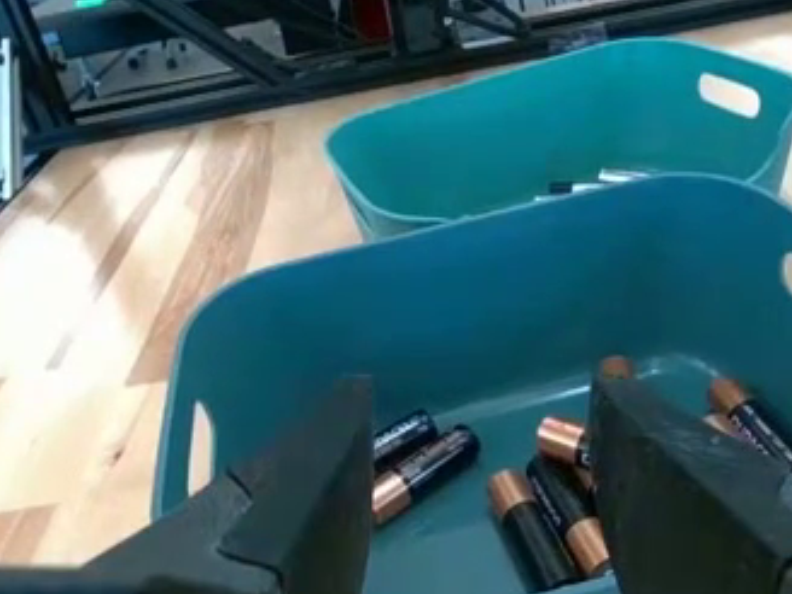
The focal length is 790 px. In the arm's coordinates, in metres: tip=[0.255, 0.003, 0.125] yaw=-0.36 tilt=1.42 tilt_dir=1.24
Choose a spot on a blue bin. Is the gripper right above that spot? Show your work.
Blue bin: at (636, 105)
Going straight down, the gripper lands: below the image
Offset right in the image ≈ 0.105 m
Offset up in the image ≈ 0.343 m
Image right, in the arm's axes = (cos(yaw), sin(yaw)) = (cos(-0.36), sin(-0.36)) = (0.936, -0.352)
Image up, in the arm's axes = (-sin(yaw), cos(yaw)) = (0.352, 0.936)
Move = offset right × image right + offset up × image up = 0.105 × (0.936, -0.352) + 0.343 × (0.352, 0.936) = (0.219, 0.284) m
New position = tip + move = (0.255, 0.003) + (0.219, 0.284) = (0.474, 0.287) m
Distance to move = √(0.219² + 0.284²) = 0.359 m
Lined up (within 0.02 m)? 0.359 ≥ 0.02, so no
